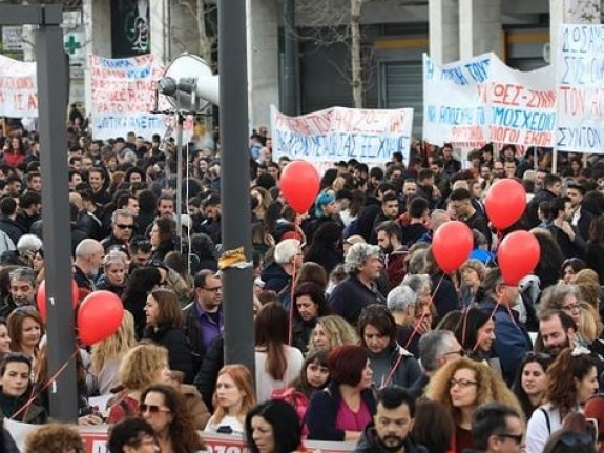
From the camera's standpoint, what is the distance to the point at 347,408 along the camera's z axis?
8.70m

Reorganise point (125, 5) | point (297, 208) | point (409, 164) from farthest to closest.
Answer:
point (125, 5) > point (409, 164) > point (297, 208)

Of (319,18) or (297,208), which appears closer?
(297,208)

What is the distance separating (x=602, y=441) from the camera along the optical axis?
313 inches

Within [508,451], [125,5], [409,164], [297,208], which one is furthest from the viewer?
[125,5]

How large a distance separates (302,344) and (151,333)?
0.91m

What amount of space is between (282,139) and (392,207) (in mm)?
8531

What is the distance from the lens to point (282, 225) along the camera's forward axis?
16.1 m

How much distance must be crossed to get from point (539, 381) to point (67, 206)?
243 cm

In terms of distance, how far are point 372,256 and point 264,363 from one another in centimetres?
231

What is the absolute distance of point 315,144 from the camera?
2509 centimetres

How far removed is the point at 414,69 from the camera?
44.6 m

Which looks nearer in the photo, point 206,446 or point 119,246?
point 206,446

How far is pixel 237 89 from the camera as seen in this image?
8688mm

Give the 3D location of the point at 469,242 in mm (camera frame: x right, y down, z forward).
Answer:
(1134, 107, 12494)

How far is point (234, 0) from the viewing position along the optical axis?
28.4 ft

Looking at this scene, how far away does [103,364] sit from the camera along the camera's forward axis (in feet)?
34.1

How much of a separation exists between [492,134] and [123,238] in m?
7.72

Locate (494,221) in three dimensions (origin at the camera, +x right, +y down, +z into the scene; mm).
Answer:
(1501, -41, 14363)

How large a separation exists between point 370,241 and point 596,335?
620cm

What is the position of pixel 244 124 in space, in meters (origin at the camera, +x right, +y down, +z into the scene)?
(-0.27, -0.48, 8.70)

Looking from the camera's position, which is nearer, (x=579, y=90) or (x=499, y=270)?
(x=499, y=270)

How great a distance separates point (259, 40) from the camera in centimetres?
4483
